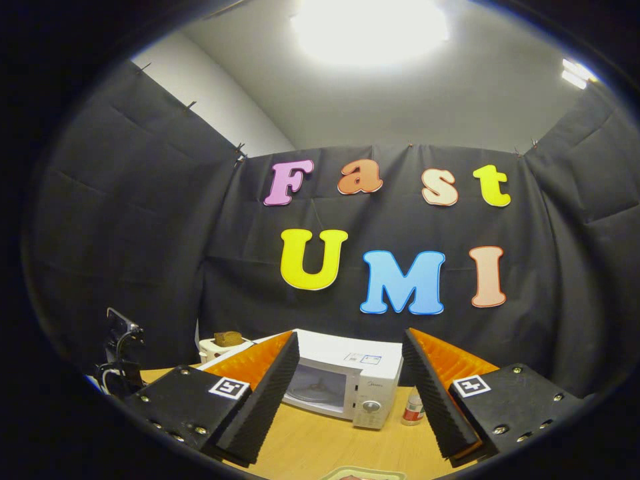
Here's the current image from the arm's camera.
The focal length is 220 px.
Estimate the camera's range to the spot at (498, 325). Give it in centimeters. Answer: 58.5
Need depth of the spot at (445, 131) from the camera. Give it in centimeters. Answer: 170.8
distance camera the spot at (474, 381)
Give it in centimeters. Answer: 5.2
